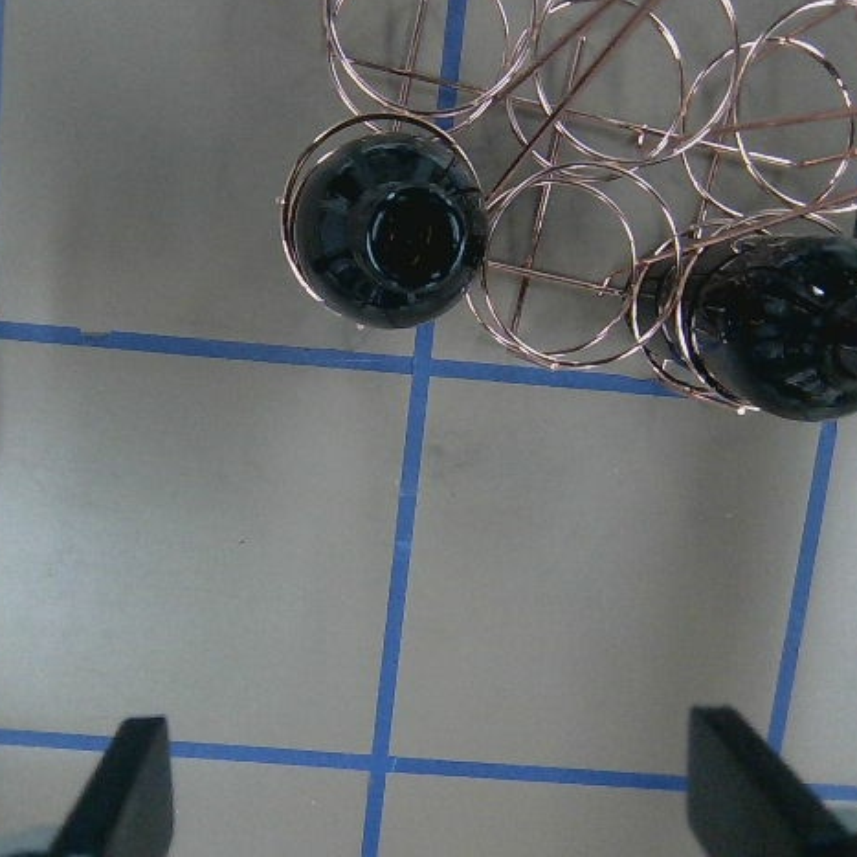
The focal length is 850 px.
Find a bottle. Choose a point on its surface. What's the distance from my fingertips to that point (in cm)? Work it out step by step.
Where the fingertips would meet: pixel (424, 729), depth ≈ 16.0 cm
Bottle: pixel (389, 215), depth ≈ 21.0 cm
Ahead = object depth - fingertip depth = 21.0 - 16.0 = 5.0 cm
Right of the fingertips ≈ -0.5 cm
Down from the fingertips ≈ -10.8 cm
Distance = √(ahead² + right² + down²) = √(5.0² + (-0.5)² + (-10.8)²) = 11.9 cm
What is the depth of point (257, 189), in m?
0.457
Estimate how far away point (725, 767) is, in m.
0.130
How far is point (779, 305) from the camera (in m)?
0.297
